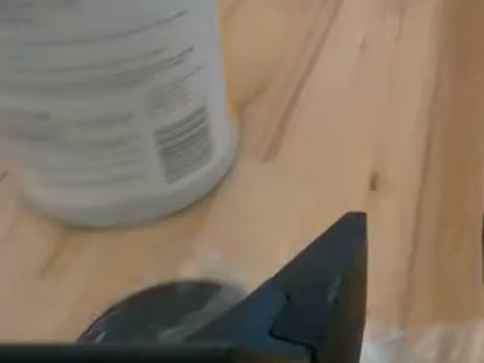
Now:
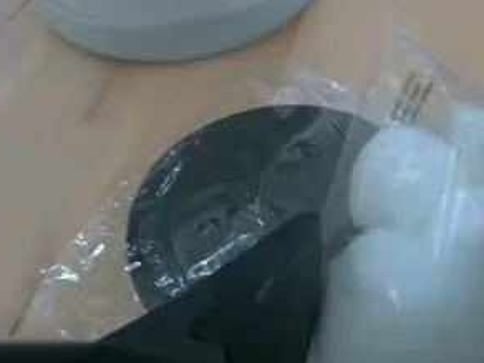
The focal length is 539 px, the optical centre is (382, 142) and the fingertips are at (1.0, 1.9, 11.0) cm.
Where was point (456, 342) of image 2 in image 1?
out of view
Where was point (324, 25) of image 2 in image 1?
[232, 200]
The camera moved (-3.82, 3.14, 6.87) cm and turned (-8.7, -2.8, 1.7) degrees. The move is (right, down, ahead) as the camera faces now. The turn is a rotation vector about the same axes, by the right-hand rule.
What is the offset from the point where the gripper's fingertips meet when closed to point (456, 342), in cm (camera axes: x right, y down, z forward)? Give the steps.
In image 1: out of view, so can't triangulate
Depth by eye ≈ 9.9 cm
Right of the camera = (x - centre x) × depth / focal length = (456 - 382) × 9.9 / 539 = 1.4 cm
Down from the camera = (y - centre y) × depth / focal length = (342 - 142) × 9.9 / 539 = 3.7 cm
Offset = (right, down, depth) - fingertips = (1.4, 3.7, 9.9) - (1.0, 1.9, 11.0) = (0.4, 1.8, -1.1) cm
Between the fingers? maybe
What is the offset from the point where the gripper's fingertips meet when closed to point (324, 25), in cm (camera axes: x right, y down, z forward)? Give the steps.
In image 1: (232, 200)
Lens distortion: small
Corrected for the turn = (232, 200) rotated by (8.7, 2.8, -1.7) degrees = (261, 122)
Shift in y = 122 - 25 = 97 px
Pixels from centre = 122 - 142 = -20 px
Depth = (focal length × move down - pixels from centre × move ahead) / shift = (539 × 3.14 - (-20) × 6.87) / 97 = (1692.46 - (-137.4)) / 97 = 1829.86 / 97 = 18.9 cm
Right of the camera = (x - centre x) × depth / focal length = (324 - 382) × 18.9 / 539 = -2.0 cm
Down from the camera = (y - centre y) × depth / focal length = (25 - 142) × 18.9 / 539 = -4.1 cm
Offset = (right, down, depth) - fingertips = (-2.0, -4.1, 18.9) - (1.0, 1.9, 11.0) = (-3.0, -6.0, 7.9) cm
Between the fingers? no
